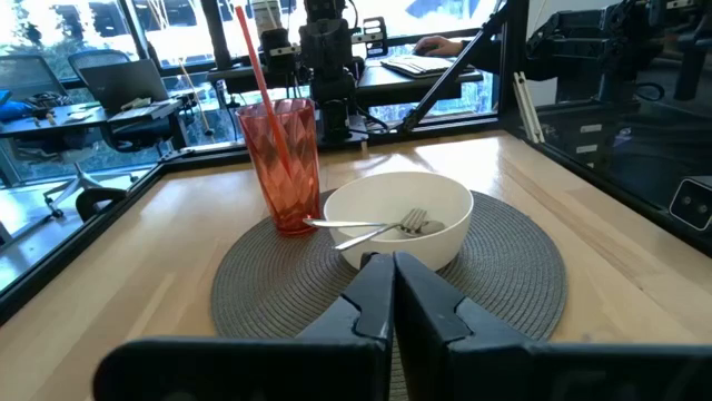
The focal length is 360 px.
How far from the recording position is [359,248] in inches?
13.45

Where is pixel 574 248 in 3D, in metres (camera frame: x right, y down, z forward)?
(0.228, 0.048, 0.380)

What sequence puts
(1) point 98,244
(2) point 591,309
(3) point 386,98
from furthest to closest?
1. (3) point 386,98
2. (1) point 98,244
3. (2) point 591,309

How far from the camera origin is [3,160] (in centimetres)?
267.5

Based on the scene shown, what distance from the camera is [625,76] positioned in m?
0.726

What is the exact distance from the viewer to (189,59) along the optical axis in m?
2.852

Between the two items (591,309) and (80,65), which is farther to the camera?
(80,65)

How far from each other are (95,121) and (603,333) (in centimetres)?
204.8

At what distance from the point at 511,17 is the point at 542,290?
1.831 feet

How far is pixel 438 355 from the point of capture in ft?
0.216

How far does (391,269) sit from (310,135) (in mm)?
355

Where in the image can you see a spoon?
(432,226)

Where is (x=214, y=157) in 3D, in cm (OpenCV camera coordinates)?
(-30.2, -9.6, 74.5)

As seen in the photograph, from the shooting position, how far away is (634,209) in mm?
435

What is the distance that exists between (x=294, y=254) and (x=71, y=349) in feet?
0.731

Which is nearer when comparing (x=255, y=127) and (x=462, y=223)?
(x=462, y=223)

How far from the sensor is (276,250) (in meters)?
0.434

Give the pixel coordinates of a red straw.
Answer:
(258,67)

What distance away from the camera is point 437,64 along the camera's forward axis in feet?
3.605
